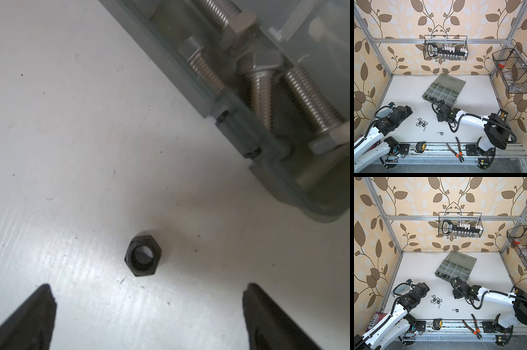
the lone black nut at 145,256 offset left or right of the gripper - 1mm to the left
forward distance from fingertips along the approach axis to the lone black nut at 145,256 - 51mm
